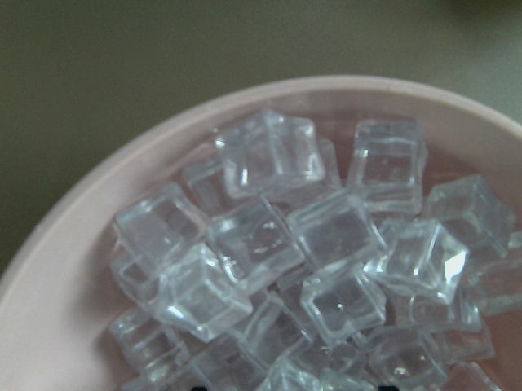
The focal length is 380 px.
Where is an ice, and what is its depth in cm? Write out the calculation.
Pixel: (379, 138)
Endpoints: (351, 162), (423, 168)
Size in pixels = √((423 - 351)² + (168 - 162)²) = 72 px
Real size ≈ 2.4 cm
Depth = focal length × real size / size in pixels = 380 × 2.4 / 72 = 12.7 cm
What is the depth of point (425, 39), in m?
0.20
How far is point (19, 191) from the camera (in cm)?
17.7
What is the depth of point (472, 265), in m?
0.14
